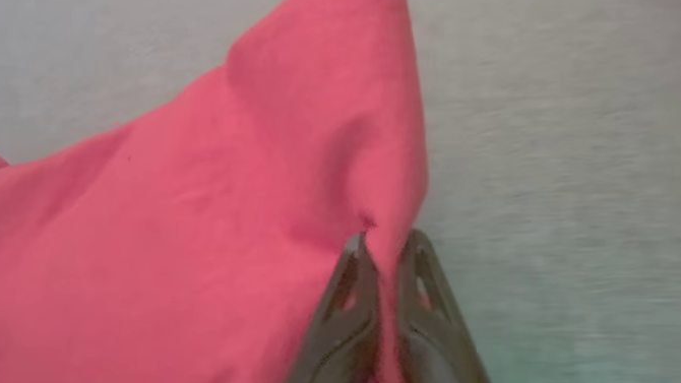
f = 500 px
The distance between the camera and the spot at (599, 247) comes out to 0.15 m.
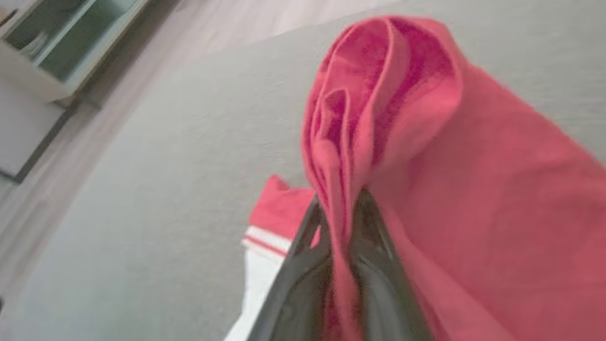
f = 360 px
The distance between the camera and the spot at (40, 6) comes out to 1.78 m.
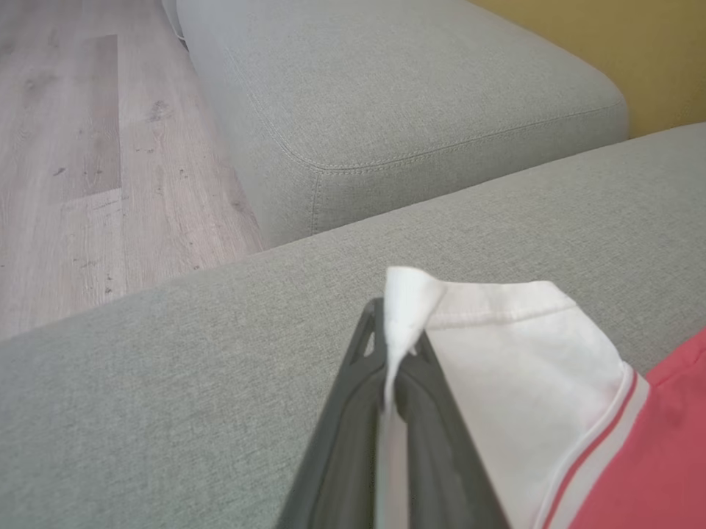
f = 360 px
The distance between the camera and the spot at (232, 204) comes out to 0.86 m.
